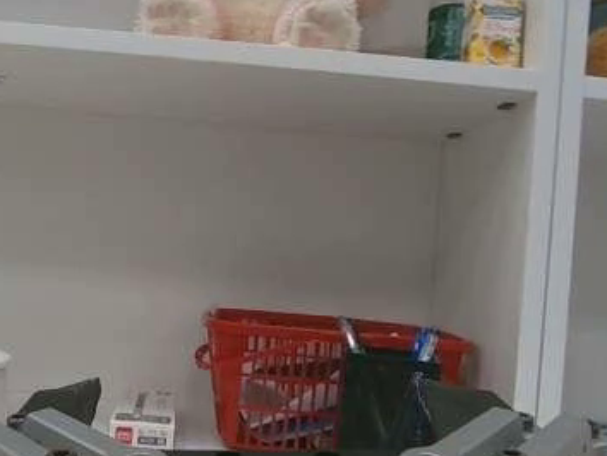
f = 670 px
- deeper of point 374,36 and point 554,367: point 374,36
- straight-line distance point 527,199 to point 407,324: 10.4 inches
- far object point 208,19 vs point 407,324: point 407,324
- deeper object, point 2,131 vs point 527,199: point 2,131
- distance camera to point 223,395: 23.5 inches
